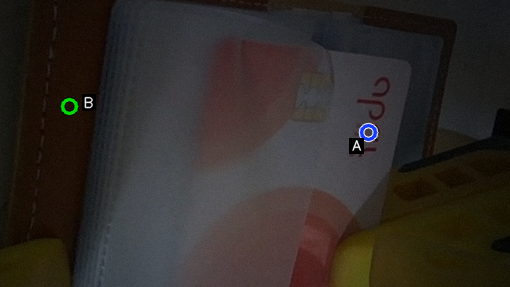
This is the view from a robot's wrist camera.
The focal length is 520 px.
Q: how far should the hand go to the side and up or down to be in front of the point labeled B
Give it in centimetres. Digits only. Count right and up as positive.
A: [-2.5, +2.8]
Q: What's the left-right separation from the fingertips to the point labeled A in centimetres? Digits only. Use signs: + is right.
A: +3.6
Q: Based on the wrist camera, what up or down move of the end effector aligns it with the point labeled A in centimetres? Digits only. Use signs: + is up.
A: +0.4
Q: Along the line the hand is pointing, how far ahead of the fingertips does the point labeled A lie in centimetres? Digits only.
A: 3.6
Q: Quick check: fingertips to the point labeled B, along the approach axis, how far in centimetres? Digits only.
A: 0.8
